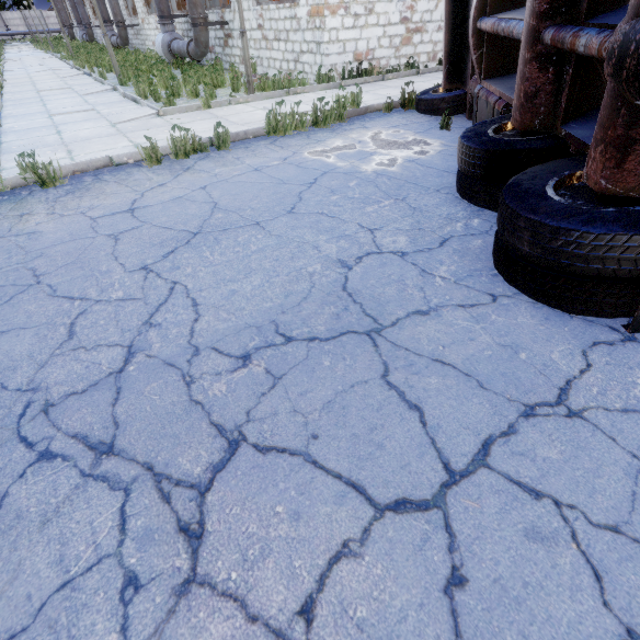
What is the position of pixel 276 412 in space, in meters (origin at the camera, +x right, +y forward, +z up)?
(-0.23, 1.86, -0.50)

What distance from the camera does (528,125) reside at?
11.1 ft

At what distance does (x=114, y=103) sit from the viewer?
9.25 meters

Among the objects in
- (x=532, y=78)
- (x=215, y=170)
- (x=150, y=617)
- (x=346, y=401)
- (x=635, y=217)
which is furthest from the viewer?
(x=215, y=170)

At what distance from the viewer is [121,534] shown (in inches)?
55.8

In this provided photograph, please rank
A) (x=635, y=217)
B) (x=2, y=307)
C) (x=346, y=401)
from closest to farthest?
(x=346, y=401) → (x=635, y=217) → (x=2, y=307)

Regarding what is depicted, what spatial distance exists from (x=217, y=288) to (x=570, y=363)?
7.90 feet

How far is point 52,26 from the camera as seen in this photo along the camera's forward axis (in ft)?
198

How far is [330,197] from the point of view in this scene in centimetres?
403

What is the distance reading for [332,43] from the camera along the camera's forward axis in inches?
377

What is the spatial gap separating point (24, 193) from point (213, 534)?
5.17 meters

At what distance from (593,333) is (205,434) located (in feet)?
7.92

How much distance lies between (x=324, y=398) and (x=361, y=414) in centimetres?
22

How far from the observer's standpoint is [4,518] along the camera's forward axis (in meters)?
1.47

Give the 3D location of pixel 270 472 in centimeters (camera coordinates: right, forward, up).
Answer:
(-23, 161, -71)

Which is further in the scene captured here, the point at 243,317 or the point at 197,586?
the point at 243,317

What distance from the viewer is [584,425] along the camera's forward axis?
176 cm

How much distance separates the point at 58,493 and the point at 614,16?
449cm

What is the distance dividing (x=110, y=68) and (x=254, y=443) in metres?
19.4

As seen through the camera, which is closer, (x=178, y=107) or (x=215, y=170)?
(x=215, y=170)

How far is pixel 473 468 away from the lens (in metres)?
1.61

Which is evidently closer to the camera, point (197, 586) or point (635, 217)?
point (197, 586)

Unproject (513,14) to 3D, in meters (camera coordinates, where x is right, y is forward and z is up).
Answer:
(2.22, 4.18, 3.51)
